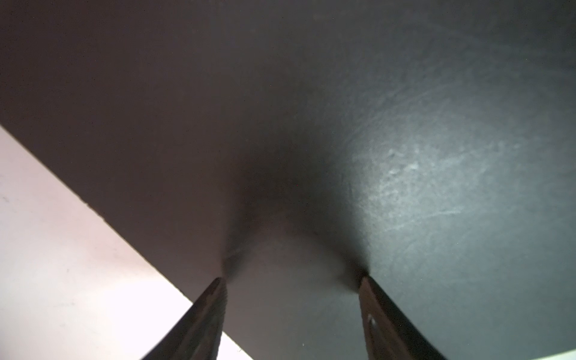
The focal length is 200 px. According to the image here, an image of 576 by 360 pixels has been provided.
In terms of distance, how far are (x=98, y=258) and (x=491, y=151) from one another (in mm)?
175

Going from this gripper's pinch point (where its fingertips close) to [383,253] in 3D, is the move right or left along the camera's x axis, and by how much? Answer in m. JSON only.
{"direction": "right", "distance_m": 0.043}

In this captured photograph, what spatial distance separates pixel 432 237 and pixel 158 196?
0.116 m

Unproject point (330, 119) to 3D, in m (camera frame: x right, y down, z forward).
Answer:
(0.014, -0.018, 0.069)

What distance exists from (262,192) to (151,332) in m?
0.119

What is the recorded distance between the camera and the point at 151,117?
7.1 cm

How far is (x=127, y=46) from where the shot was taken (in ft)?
0.206

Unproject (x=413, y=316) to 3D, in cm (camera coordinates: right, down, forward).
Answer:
(6.5, 6.8, 10.5)

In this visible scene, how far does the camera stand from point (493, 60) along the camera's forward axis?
0.059m

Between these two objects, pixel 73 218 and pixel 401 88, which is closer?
pixel 401 88

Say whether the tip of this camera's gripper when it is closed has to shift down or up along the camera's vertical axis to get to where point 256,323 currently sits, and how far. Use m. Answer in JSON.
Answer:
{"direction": "down", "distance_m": 0.026}

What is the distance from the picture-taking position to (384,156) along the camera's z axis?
73 mm

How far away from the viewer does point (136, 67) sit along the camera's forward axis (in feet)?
0.214

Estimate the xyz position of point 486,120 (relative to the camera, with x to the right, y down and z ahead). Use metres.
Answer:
(0.065, -0.017, 0.066)

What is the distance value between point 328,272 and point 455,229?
0.185ft

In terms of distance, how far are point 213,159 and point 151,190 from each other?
0.031 metres

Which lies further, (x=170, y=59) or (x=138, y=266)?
(x=138, y=266)

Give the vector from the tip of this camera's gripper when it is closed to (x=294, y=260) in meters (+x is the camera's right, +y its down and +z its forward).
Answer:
(0.003, -0.014, 0.000)

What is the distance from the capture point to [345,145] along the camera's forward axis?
0.072 metres

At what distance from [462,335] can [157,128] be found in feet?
0.577

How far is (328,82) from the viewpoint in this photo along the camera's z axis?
6.4 centimetres

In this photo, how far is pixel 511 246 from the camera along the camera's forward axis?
0.085 meters

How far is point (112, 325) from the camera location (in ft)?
0.401

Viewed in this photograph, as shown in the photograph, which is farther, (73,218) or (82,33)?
(73,218)

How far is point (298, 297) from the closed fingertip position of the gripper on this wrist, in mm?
13
